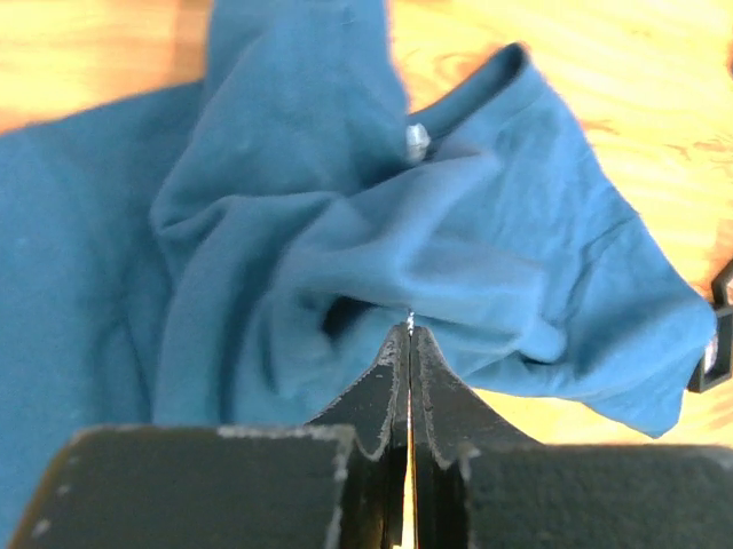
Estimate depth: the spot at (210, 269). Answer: around 18.1 centimetres
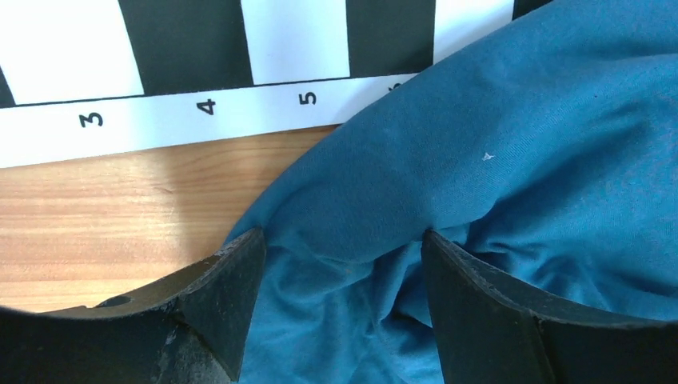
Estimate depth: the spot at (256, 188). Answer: around 14.4 centimetres
